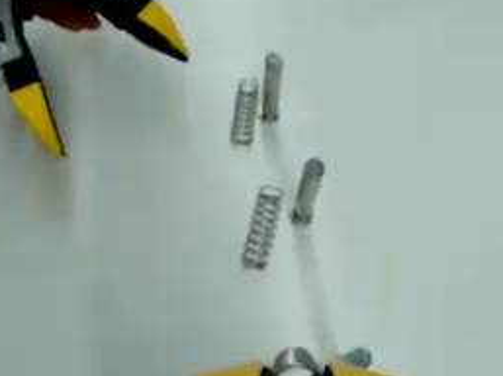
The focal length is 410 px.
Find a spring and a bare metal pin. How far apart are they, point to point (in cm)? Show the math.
Spring: at (263, 226), depth ≈ 25.5 cm
Bare metal pin: at (312, 179), depth ≈ 21.6 cm
Difference across the image ≈ 4.2 cm
Depth difference = 25.5 − 21.6 = 3.9 cm
Distance = √(difference across the image² + depth difference²) = √(4.2² + 3.9²) = 5.7 cm
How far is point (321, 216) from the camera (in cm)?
26.5
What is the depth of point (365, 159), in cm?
29.2
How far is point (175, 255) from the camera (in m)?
0.241
